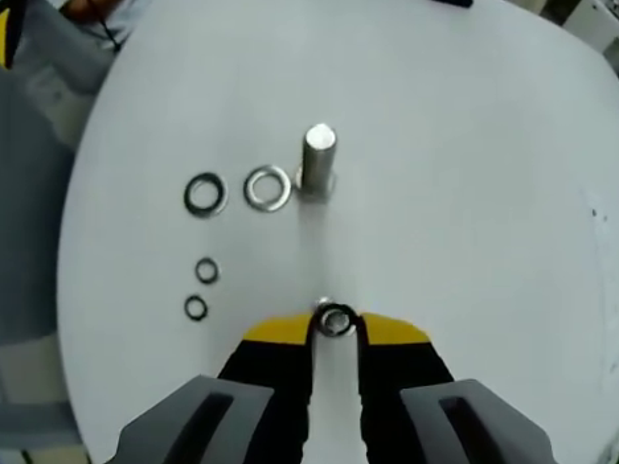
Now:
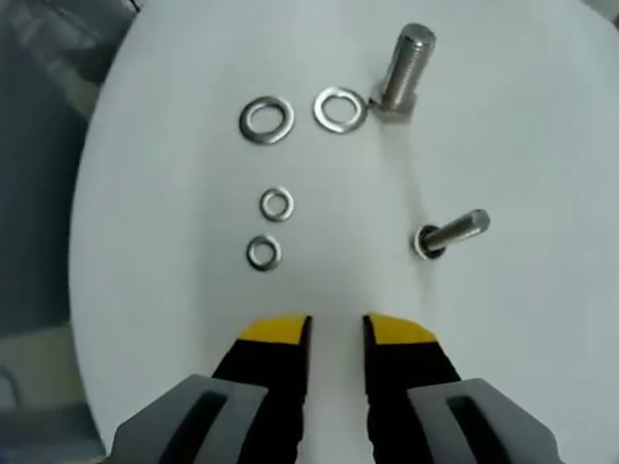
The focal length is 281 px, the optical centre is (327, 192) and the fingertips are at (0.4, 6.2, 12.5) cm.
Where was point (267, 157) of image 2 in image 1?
[204, 229]
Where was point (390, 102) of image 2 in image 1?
[308, 187]
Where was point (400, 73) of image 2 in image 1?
[309, 168]
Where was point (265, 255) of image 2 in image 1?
[199, 309]
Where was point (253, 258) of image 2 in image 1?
[189, 311]
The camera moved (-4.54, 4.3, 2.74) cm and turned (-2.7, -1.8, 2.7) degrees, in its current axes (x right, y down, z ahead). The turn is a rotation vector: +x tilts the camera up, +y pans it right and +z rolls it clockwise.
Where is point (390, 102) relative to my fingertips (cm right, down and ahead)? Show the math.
Match in image 1: (308, 187)
Lens distortion: small
With the camera's turn undone = (308, 187) rotated by (2.7, 1.8, -2.7) degrees = (316, 174)
Disparity in x = 316 - 390 = -74 px
Pixels from centre = 316 - 327 = -11 px
Depth = (focal length * move right - pixels from centre * move ahead) / disparity = (281 * (-4.54) - (-11) * 2.74) / (-74) = (-1275.74 - (-30.14)) / (-74) = -1245.6 / (-74) = 16.8 cm
Right of the camera: about 4.1 cm
Down from the camera: about -5.8 cm
Offset = (right, down, depth) - fingertips = (4.1, -5.8, 16.8) - (0.4, 6.2, 12.5) = (3.7, -12.0, 4.3) cm
Would the fingertips close on that exact spot? no
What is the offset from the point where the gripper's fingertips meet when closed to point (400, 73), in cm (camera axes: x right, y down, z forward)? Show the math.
Match in image 1: (309, 168)
Lens distortion: too large to triangulate
Depth: about 14.2 cm
Right of the camera: about 4.0 cm
Down from the camera: about -6.6 cm
Offset = (right, down, depth) - fingertips = (4.0, -6.6, 14.2) - (0.4, 6.2, 12.5) = (3.6, -12.8, 1.7) cm
Would the fingertips close on that exact spot? no
